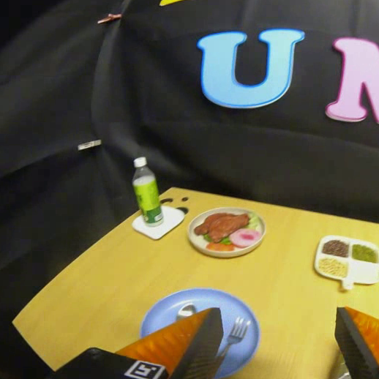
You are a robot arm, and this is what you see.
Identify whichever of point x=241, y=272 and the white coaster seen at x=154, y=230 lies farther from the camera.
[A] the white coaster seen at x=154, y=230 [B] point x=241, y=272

[A]

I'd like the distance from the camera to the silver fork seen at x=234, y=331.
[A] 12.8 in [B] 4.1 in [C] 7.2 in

[A]

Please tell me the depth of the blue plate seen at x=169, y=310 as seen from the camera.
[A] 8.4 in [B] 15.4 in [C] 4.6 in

[B]

